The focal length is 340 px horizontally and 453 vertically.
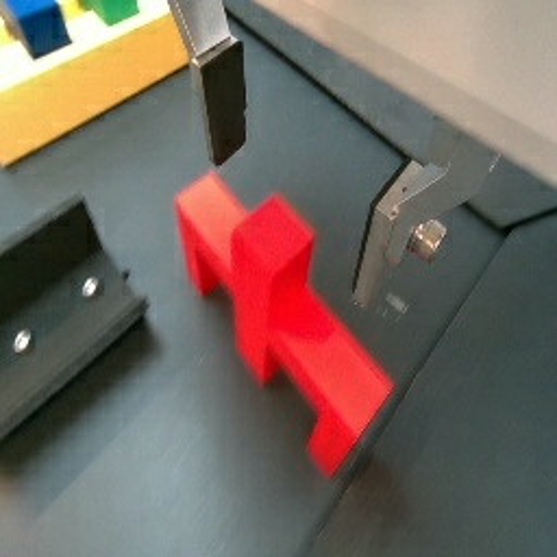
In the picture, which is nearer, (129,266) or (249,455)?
(249,455)

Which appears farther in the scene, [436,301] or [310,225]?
[310,225]

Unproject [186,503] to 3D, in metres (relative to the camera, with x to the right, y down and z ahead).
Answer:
(-0.053, 0.103, 0.206)

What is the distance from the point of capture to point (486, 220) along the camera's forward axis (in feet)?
1.058

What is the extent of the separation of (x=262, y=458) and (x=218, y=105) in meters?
0.162

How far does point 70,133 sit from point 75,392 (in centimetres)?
21.6

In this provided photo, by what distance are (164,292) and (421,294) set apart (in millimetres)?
210

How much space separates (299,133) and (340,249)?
0.121 m

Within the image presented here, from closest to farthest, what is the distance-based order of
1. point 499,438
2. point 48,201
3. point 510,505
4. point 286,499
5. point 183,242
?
point 510,505
point 499,438
point 286,499
point 183,242
point 48,201

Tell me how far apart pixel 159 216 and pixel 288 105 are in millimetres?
179

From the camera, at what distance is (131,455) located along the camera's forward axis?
215mm

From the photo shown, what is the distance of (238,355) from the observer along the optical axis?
25.0 centimetres

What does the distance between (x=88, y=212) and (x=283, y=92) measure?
0.796ft

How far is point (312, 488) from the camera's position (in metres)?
0.213

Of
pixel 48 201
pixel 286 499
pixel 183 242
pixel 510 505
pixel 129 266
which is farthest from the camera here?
pixel 48 201

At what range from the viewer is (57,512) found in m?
0.200

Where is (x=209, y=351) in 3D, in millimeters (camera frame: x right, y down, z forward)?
(-46, 40, 250)

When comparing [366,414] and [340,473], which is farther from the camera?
[340,473]

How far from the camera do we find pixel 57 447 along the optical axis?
0.215m

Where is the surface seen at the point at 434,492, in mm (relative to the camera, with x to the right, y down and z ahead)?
(85, 85, 177)

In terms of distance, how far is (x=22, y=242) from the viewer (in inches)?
8.86

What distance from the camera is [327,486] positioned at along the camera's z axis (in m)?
0.214

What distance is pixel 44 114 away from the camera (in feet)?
1.043
